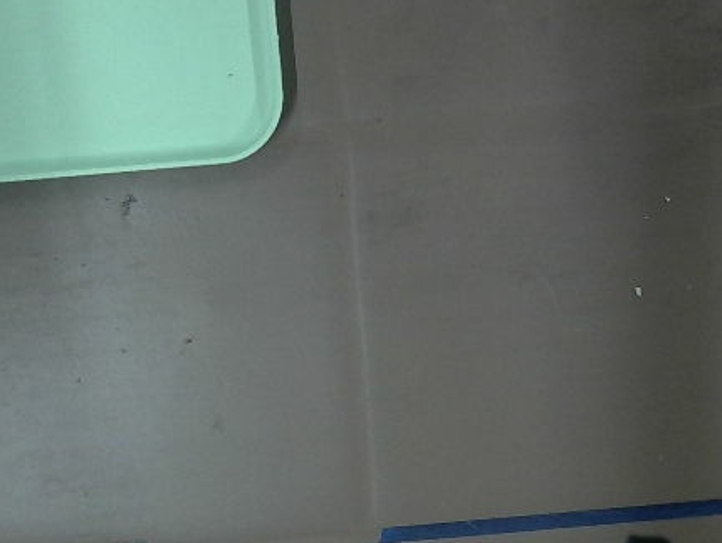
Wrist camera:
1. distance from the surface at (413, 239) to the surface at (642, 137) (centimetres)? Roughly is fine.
Approximately 13 centimeters
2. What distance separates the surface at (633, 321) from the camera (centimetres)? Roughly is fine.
Approximately 45 centimeters
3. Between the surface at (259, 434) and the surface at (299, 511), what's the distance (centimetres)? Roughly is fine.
Approximately 5 centimeters
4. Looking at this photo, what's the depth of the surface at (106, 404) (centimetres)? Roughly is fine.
Approximately 44 centimeters
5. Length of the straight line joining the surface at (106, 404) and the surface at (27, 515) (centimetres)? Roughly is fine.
Approximately 9 centimeters
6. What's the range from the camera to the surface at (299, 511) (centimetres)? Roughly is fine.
Approximately 46 centimeters
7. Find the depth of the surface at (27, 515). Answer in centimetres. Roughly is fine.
Approximately 45 centimeters
